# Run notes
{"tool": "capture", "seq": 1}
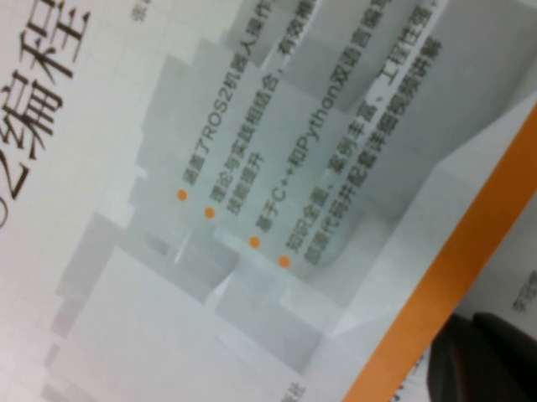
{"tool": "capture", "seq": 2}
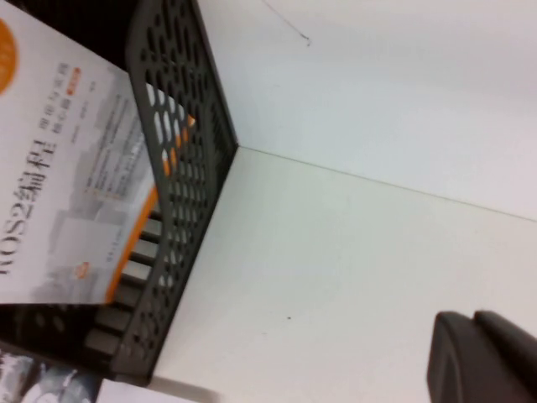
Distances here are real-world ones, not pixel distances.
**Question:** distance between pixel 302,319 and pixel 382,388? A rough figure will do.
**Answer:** Around 9 centimetres

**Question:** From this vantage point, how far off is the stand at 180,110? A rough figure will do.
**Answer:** Around 38 centimetres

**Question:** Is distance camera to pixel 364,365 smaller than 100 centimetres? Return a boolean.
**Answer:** True

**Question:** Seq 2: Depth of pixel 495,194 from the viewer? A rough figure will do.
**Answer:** Around 47 centimetres

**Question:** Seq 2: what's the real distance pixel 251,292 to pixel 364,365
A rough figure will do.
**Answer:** Around 12 centimetres

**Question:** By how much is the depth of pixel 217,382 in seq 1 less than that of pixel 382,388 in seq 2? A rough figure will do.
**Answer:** 32 centimetres

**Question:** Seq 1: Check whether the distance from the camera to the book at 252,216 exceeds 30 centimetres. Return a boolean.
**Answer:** False

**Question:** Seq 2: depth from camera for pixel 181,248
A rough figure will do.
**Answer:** Around 46 centimetres

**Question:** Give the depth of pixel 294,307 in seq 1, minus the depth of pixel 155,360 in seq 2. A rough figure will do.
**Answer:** -35 centimetres

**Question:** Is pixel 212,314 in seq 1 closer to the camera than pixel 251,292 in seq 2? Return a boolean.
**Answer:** True

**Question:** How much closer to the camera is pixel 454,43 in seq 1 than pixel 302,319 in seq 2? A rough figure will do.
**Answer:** 37 centimetres

